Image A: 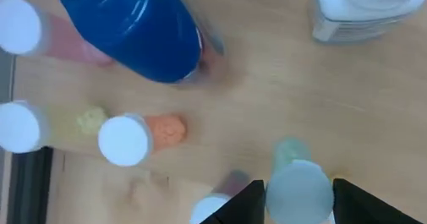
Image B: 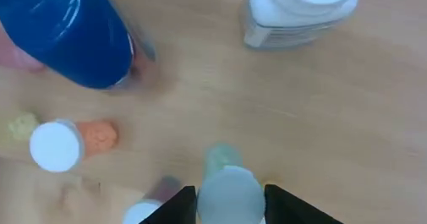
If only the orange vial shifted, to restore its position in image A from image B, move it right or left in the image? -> right
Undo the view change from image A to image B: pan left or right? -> left
